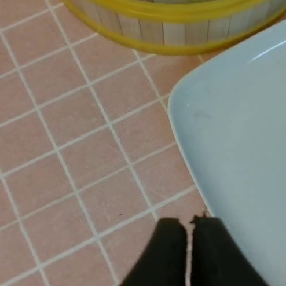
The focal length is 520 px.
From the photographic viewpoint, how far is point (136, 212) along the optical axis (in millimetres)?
412

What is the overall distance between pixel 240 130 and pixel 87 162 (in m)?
0.125

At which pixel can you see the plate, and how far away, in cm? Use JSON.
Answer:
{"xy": [267, 172], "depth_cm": 40.8}

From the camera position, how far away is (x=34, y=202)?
420 mm

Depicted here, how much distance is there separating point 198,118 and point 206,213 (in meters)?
0.075

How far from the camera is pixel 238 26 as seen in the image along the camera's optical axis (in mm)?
409

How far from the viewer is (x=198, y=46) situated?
426 mm

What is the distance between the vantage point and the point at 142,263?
94 millimetres

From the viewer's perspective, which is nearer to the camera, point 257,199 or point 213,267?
point 213,267

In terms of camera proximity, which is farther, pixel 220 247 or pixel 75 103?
pixel 75 103

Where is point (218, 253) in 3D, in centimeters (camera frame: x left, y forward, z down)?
(-1.4, 9.6, 2.0)

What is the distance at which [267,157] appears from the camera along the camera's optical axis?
0.410m

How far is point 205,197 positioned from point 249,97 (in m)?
0.092

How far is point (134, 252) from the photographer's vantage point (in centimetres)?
40.5

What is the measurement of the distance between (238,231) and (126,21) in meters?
0.183

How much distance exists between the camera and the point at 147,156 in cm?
42.2

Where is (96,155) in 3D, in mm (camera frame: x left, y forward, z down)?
(37, 426, 10)
